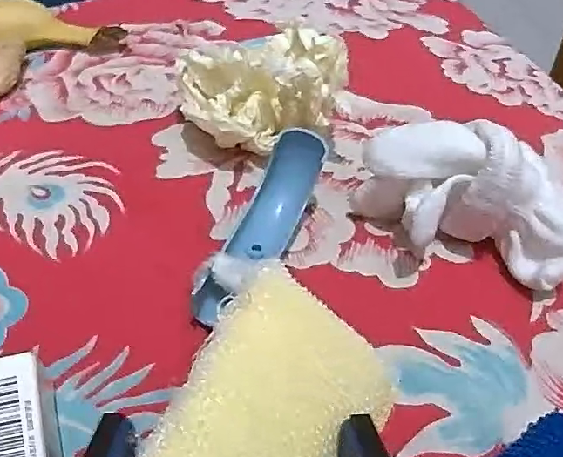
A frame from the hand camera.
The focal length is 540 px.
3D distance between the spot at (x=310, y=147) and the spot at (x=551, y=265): 9.4 centimetres.
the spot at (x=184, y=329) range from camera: 15.8 centimetres.
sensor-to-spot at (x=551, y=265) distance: 17.2 centimetres.
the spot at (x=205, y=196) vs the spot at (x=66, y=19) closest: The spot at (x=205, y=196).
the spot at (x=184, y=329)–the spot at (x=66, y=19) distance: 24.9 centimetres.
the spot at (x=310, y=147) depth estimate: 18.5 centimetres.
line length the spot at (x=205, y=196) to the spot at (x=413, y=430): 11.1 centimetres.
